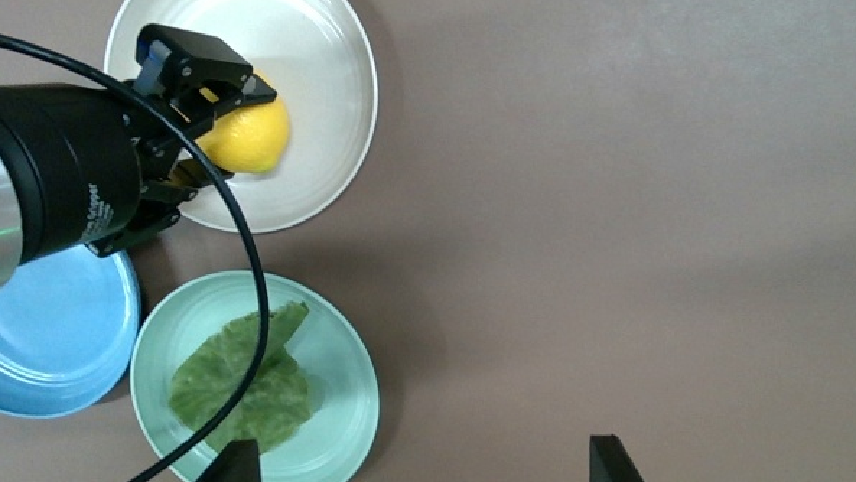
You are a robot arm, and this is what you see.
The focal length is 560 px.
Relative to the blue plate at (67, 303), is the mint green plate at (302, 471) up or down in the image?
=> down
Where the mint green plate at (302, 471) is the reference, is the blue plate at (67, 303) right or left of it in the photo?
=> left
